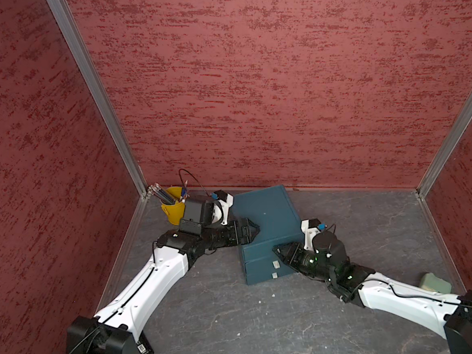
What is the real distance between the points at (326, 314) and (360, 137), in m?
0.635
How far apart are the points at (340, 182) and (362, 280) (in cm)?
70.0
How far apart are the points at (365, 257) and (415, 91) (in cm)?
56.9
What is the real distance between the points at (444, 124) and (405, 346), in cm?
76.3
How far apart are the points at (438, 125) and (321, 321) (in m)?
0.797
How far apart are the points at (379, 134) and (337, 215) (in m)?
0.335
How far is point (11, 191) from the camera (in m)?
0.634
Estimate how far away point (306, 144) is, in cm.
109.3
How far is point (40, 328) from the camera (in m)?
0.715
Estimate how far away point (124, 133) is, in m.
1.058
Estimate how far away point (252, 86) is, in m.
0.924
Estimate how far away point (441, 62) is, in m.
0.871
